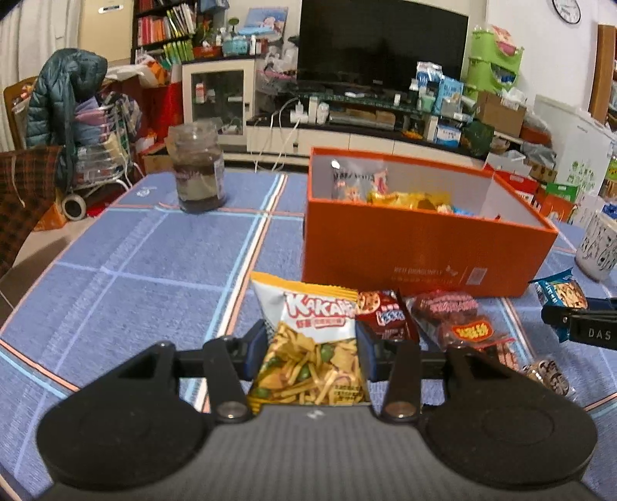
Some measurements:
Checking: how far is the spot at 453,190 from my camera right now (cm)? It's roughly 39.3 cm from the lens.
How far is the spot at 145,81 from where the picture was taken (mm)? It's about 1140 mm away.
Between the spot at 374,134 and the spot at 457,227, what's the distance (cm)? 133.5 cm or so.
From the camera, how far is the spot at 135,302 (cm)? Estimated at 25.5 cm.
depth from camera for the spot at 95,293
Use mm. Somewhere near 256 mm.
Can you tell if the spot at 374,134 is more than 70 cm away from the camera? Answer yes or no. yes
